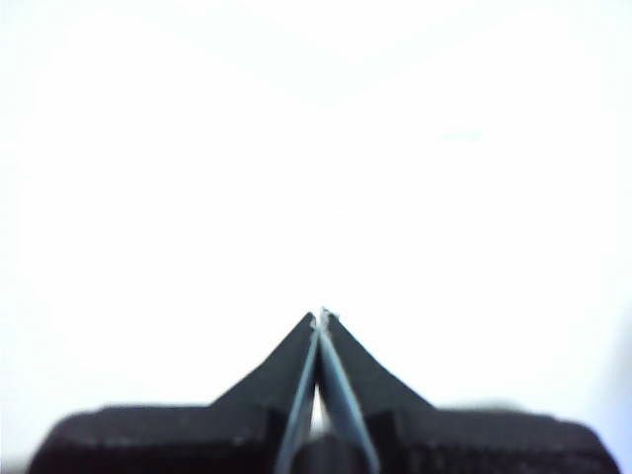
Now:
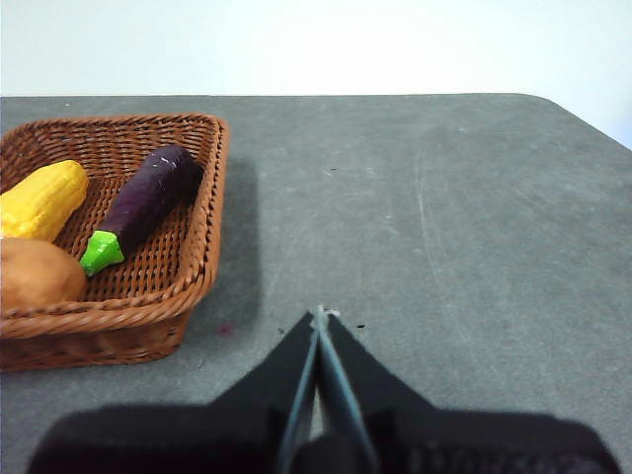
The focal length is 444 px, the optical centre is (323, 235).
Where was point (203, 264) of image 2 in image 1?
out of view
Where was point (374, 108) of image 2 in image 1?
hidden
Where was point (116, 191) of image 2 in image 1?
out of view
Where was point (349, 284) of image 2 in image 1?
out of view
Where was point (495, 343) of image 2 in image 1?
out of view
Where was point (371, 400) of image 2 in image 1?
on the gripper
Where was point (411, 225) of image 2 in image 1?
out of view
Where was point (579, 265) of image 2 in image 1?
out of view
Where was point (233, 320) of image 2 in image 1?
out of view
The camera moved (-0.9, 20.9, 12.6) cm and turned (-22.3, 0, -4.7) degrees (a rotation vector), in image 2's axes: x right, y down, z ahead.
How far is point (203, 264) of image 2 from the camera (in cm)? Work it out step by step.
Match in image 1: out of view, so can't triangulate
Estimated depth ≈ 25.0 cm
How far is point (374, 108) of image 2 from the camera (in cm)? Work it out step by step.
Match in image 1: hidden, so can't triangulate
Estimated depth ≈ 66.1 cm
